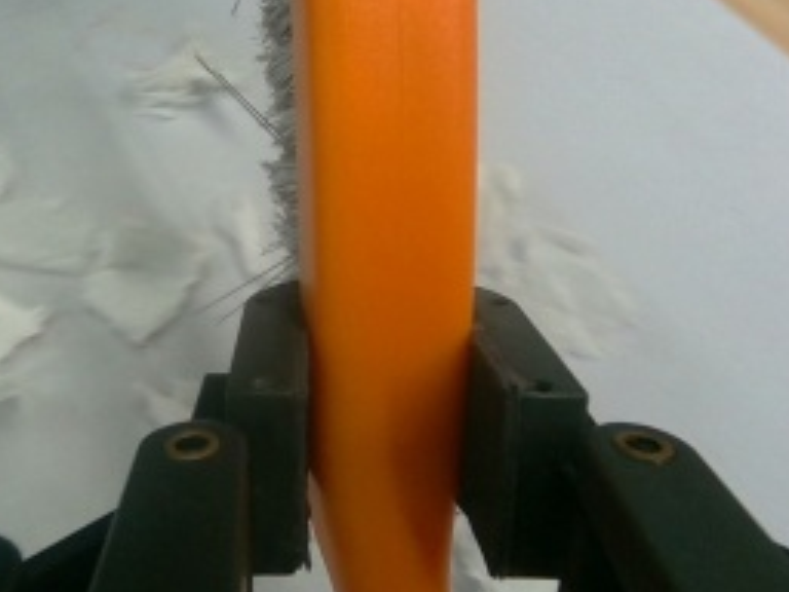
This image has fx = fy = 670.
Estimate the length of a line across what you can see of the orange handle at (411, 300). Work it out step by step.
Actual span ~ 2.2 cm
Edge pixels: (307, 302), (470, 299)
Span in pixels = sqrt((470 - 307)**2 + (302 - 299)**2) = 163 px
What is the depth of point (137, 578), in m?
0.053
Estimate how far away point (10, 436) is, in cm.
20.6
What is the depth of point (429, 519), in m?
0.093
